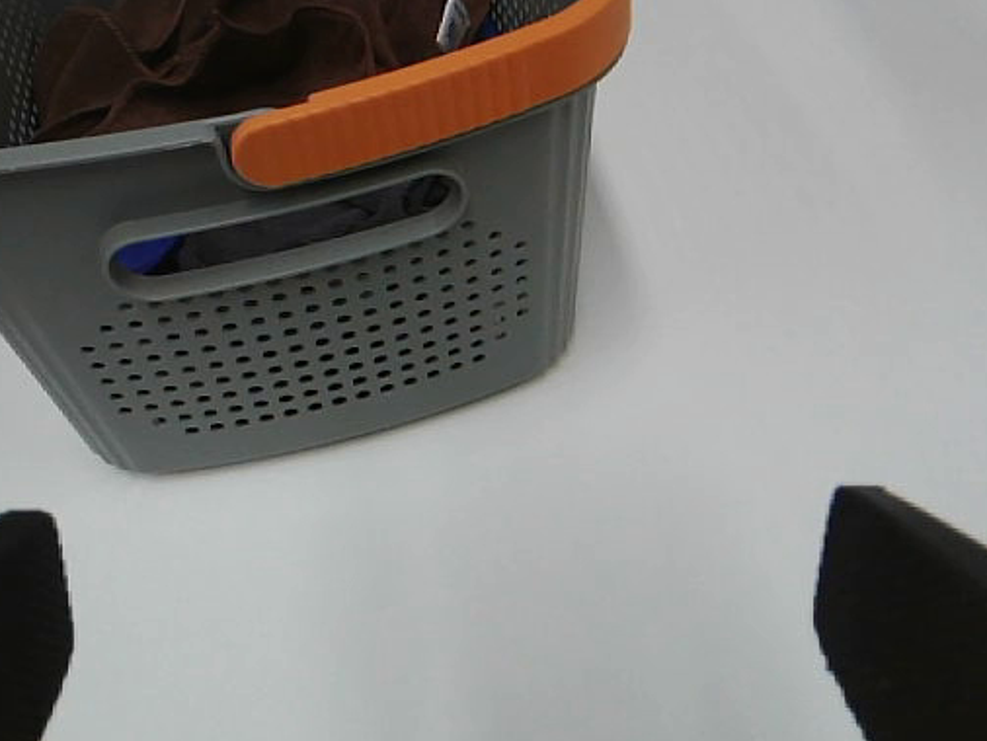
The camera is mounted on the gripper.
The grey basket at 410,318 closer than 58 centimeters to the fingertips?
Yes.
